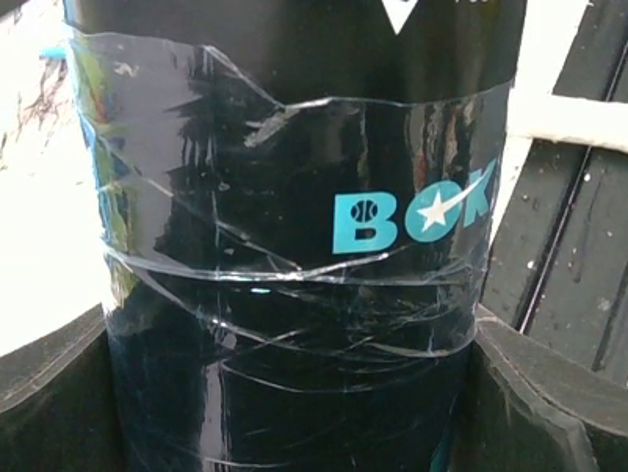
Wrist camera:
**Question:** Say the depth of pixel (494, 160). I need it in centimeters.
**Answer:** 8.3 centimeters

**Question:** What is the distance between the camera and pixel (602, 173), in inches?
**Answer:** 14.7 inches

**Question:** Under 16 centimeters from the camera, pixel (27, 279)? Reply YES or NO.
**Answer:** NO

